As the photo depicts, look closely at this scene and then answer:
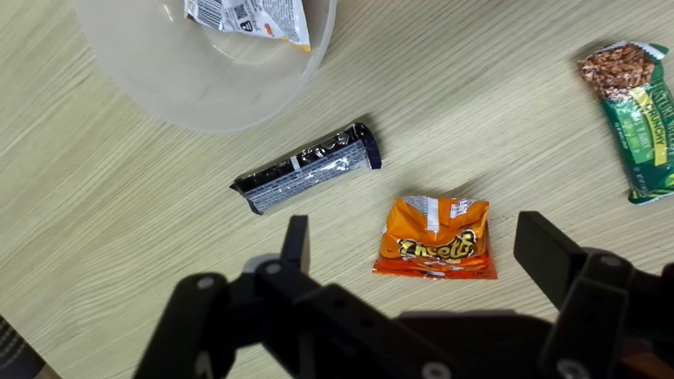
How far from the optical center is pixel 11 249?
52.6cm

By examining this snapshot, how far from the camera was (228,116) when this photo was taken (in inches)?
12.11

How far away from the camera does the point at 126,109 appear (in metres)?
0.41

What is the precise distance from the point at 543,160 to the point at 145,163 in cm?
40.5

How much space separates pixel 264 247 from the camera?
0.43 m

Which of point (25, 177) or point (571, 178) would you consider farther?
point (25, 177)

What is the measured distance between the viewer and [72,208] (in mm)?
476

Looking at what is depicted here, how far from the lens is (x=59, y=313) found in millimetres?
551

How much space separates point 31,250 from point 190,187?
279mm

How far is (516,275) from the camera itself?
0.38 meters

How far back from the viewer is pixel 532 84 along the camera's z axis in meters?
0.32

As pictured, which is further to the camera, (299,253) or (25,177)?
(25,177)

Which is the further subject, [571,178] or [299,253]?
[571,178]

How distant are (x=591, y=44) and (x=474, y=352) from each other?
30.9 centimetres

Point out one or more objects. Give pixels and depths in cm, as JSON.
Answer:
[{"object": "black bar", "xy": [310, 167], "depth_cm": 36.3}, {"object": "table", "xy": [116, 237], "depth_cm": 47.6}, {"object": "bag", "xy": [436, 240], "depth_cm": 33.7}]

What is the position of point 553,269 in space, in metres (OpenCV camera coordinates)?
(0.073, 0.029, 0.131)

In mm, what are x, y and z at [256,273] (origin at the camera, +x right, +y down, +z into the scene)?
(-25, 26, 113)

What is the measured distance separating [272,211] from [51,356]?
47.3 cm
